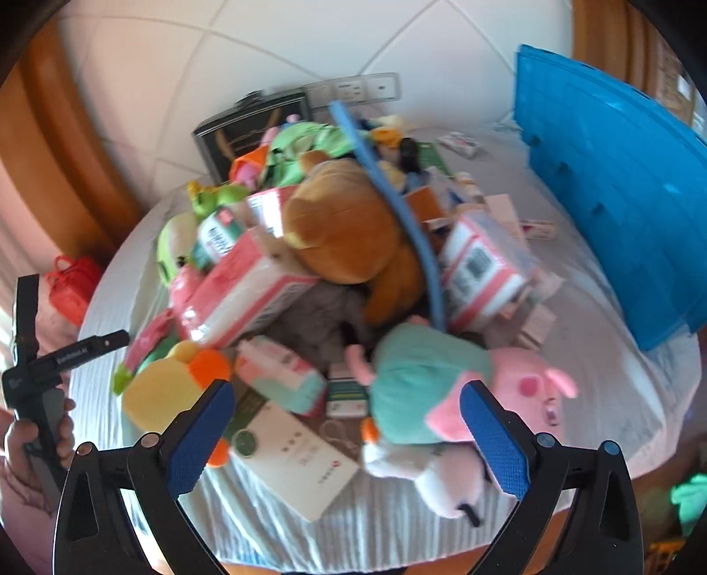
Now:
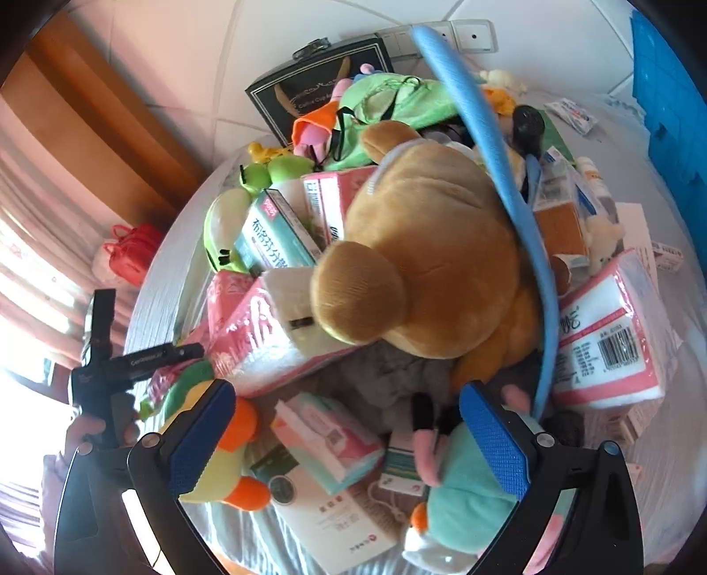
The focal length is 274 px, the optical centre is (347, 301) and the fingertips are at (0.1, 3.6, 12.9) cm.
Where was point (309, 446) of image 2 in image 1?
[270, 372]
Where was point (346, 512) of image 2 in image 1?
[306, 445]
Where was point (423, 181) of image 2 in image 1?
[337, 174]
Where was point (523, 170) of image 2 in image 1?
[404, 181]
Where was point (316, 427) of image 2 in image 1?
[273, 356]
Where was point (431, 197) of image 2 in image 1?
[341, 180]
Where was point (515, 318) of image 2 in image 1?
[402, 261]
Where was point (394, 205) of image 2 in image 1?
[322, 185]
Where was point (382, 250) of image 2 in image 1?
[317, 203]
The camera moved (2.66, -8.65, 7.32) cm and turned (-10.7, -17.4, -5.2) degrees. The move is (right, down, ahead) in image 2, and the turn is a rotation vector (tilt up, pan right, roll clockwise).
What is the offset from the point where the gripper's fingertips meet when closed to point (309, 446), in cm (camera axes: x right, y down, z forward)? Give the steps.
Same point in image 1: (270, 372)
Lens distortion: too large to triangulate
Estimated depth ≈ 16.7 cm
Right of the camera ≈ -2.6 cm
Down from the camera ≈ 9.8 cm
Offset = (right, down, depth) - fingertips = (-2.6, 9.8, 16.7) - (0.1, 3.6, 12.9) = (-2.7, 6.2, 3.8) cm
Between the fingers? no
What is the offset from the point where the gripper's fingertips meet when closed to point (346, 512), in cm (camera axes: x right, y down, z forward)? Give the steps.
Same point in image 1: (306, 445)
Lens distortion: too large to triangulate
Estimated depth ≈ 17.7 cm
Right of the camera ≈ -0.1 cm
Down from the camera ≈ 17.4 cm
Offset = (right, down, depth) - fingertips = (-0.1, 17.4, 17.7) - (0.1, 3.6, 12.9) = (-0.2, 13.8, 4.8) cm
Between the fingers? no
